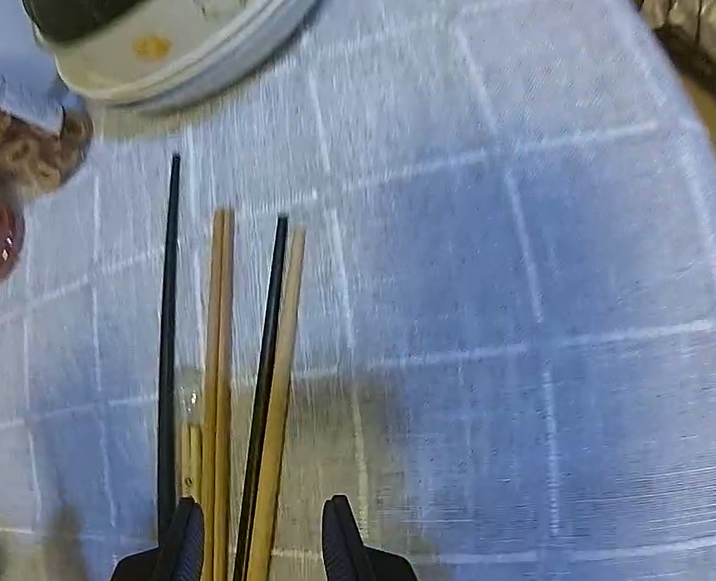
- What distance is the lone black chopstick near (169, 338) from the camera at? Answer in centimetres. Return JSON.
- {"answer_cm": 22.4}
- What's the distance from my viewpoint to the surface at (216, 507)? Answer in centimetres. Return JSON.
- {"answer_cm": 19.6}
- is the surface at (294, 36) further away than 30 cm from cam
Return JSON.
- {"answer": false}
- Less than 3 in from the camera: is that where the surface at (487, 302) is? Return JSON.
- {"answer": false}
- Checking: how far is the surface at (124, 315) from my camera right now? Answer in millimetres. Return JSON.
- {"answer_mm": 239}
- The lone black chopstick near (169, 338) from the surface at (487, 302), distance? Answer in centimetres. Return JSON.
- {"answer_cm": 14.1}
